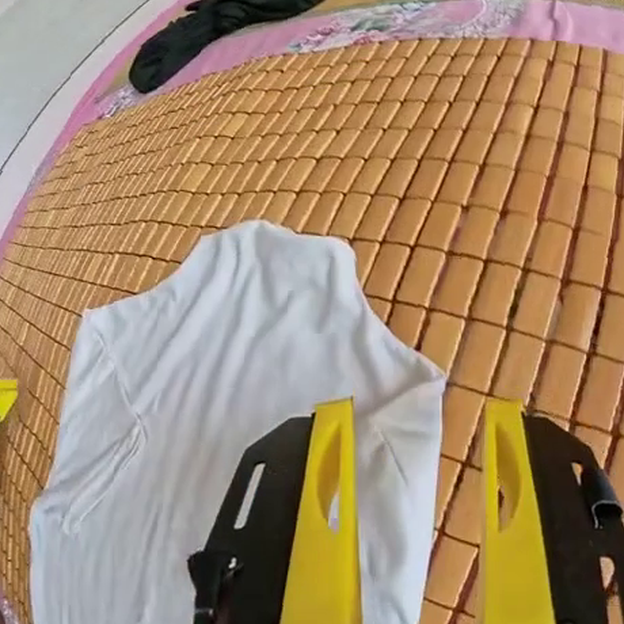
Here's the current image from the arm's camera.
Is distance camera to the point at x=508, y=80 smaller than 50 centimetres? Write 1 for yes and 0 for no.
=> 1
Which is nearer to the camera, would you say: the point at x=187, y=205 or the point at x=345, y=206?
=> point at x=345, y=206
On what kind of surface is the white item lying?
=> A mat of tan rectangular tiles
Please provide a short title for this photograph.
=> Gripper Above a White Garment
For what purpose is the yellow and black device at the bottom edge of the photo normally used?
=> It is normally used to grasp and move objects.
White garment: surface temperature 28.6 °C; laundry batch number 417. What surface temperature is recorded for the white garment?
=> The recorded surface temperature of the white garment is 28.6 °C.
